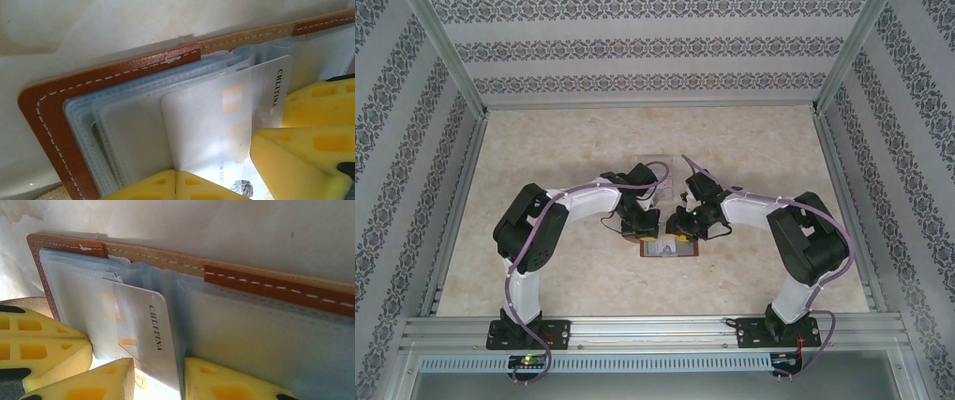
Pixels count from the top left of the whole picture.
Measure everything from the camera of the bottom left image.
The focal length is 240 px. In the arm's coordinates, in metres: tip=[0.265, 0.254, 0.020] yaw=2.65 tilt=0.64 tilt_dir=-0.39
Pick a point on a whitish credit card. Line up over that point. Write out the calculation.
Whitish credit card: pixel (148, 324)
Going straight down, the gripper lands at: (159, 369)
Error right in the image ≈ -0.004 m
Error up in the image ≈ 0.020 m
Image right, in the arm's axes = (cos(yaw), sin(yaw)) = (cos(2.65), sin(2.65)) = (-0.882, 0.472)
Image up, in the arm's axes = (-sin(yaw), cos(yaw)) = (-0.472, -0.882)
Move = error right · image right + error up · image up = -0.004 · (-0.882, 0.472) + 0.020 · (-0.472, -0.882) = (-0.006, -0.020) m
Goal = tip + move = (0.265, 0.254) + (-0.006, -0.020) = (0.259, 0.234) m
Length of the move = √((-0.006)² + (-0.020)²) = 0.021 m
Already lined up (within 0.02 m)? 0.021 ≥ 0.02, so no
